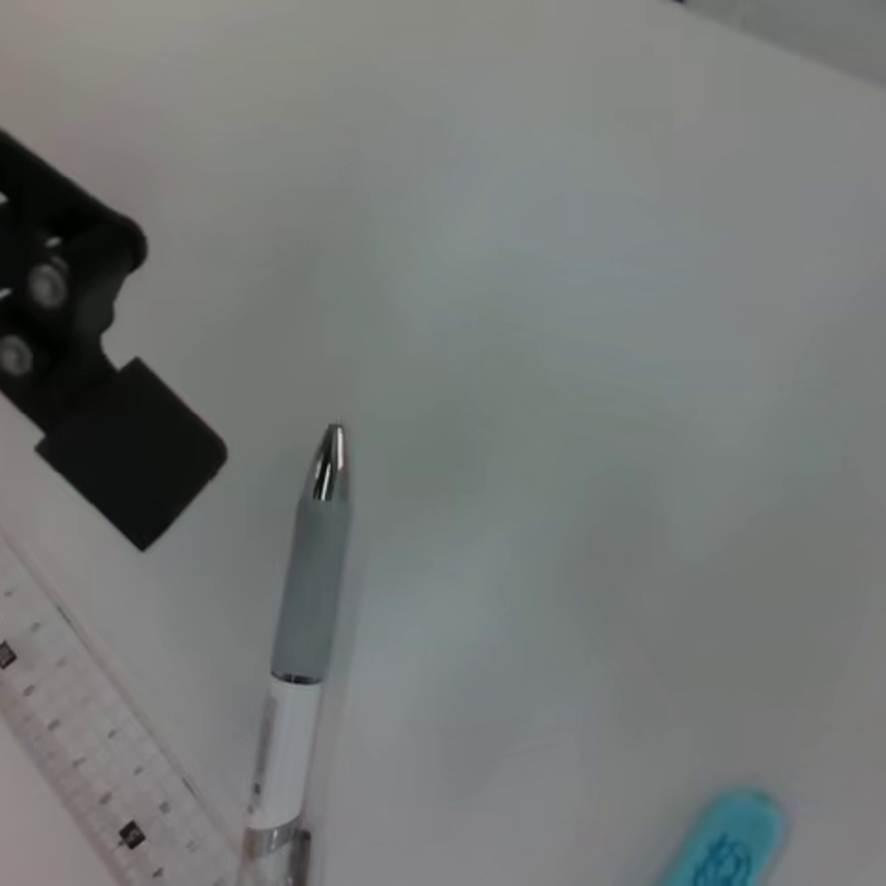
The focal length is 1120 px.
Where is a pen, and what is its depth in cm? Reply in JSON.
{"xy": [274, 844], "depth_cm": 25.0}
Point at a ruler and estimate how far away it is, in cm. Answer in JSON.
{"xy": [130, 798], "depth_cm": 26.0}
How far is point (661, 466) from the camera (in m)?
0.236
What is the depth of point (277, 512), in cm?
25.3
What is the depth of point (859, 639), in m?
0.231
